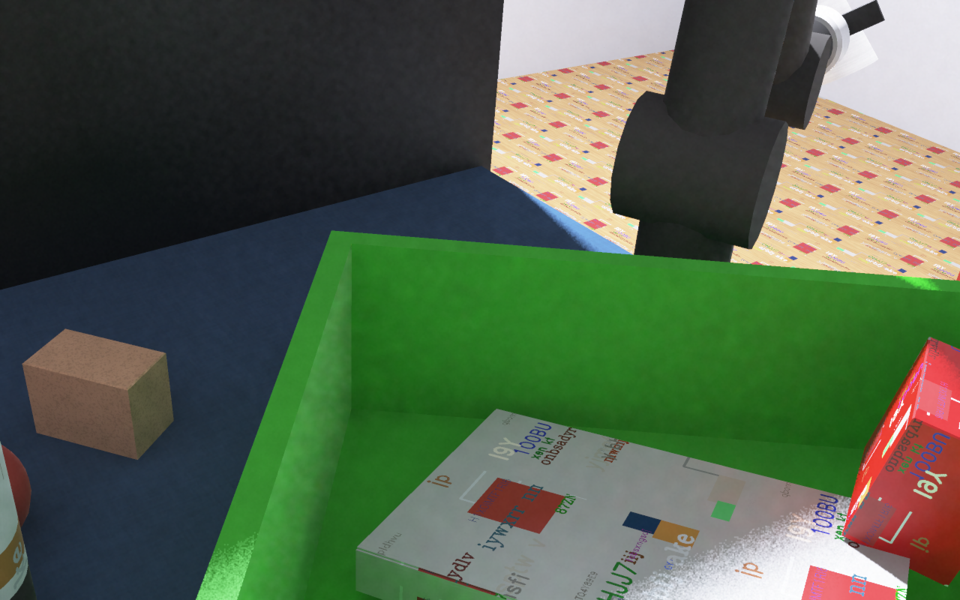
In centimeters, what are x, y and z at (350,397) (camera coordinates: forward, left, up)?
(61.9, 8.0, -6.0)

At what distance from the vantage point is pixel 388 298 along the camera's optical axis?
0.58 meters

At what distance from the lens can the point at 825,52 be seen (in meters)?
0.86

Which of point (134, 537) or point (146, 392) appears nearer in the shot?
point (134, 537)

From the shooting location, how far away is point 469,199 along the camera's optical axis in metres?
0.90

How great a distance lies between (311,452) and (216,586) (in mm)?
136

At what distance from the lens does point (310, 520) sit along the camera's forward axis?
49.5cm

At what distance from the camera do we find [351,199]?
88.4cm

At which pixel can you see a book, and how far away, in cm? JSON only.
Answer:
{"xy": [613, 528], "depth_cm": 48.7}

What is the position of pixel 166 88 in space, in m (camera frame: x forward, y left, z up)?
(0.731, 0.229, 0.154)

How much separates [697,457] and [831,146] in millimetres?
3299

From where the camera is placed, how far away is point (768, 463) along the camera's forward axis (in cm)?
60.9

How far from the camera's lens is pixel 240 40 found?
0.75m

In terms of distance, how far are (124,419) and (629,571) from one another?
0.964ft

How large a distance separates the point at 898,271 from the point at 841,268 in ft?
0.54

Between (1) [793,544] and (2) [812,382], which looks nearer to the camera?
(1) [793,544]

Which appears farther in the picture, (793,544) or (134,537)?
(134,537)

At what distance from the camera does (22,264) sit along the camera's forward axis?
72.3 centimetres
